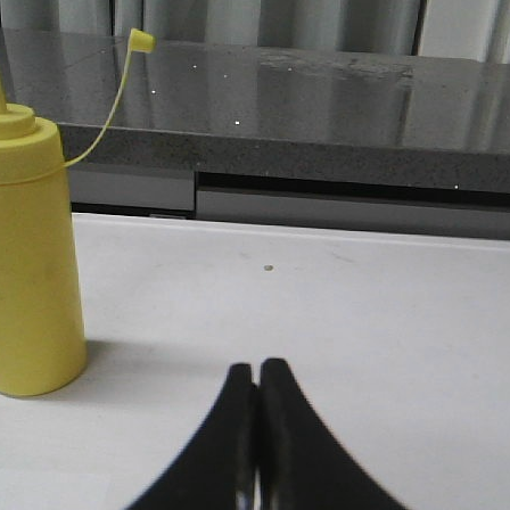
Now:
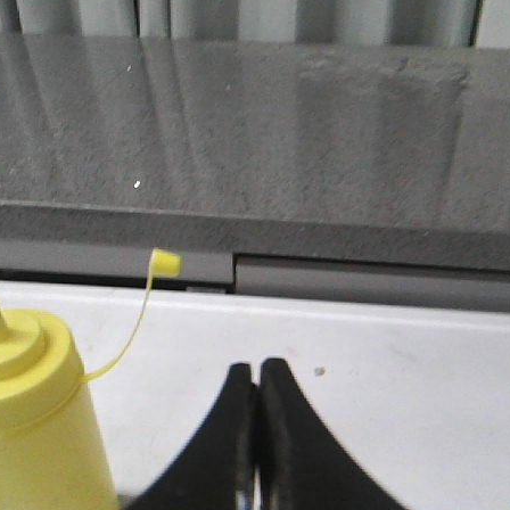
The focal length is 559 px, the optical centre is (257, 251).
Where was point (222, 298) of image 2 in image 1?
[182, 221]
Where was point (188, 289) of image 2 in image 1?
[151, 215]
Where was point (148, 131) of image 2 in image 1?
[119, 86]
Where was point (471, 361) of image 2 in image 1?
[403, 264]
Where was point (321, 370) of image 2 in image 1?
[270, 267]
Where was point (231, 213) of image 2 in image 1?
[193, 132]
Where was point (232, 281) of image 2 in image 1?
[193, 209]
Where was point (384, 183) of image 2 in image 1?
[330, 123]
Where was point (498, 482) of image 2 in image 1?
[421, 336]
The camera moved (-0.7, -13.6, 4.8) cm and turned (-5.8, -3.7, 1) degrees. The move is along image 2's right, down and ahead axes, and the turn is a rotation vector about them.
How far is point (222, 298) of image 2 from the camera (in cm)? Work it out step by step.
In image 1: (182, 221)
Lens distortion: small
Without the rotation = (182, 221) rotated by (5.8, 3.7, -1) degrees = (217, 165)
Parallax in y = 165 - 298 = -133 px
Pixels from centre = 165 - 251 = -86 px
Depth = (focal length · move down - pixels from centre · move ahead) / parallax = (559 · (-13.6) - (-86) · 4.8) / (-133) = (-7602.4 - (-412.8)) / (-133) = -7189.6 / (-133) = 54.1 cm
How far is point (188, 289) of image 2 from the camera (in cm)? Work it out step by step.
In image 1: (151, 215)
Lens distortion: small
Without the rotation = (151, 215) rotated by (5.8, 3.7, -1) degrees = (186, 160)
Parallax in y = 160 - 289 = -129 px
Pixels from centre = 160 - 251 = -91 px
Depth = (focal length · move down - pixels from centre · move ahead) / parallax = (559 · (-13.6) - (-91) · 4.8) / (-129) = (-7602.4 - (-436.8)) / (-129) = -7165.6 / (-129) = 55.5 cm
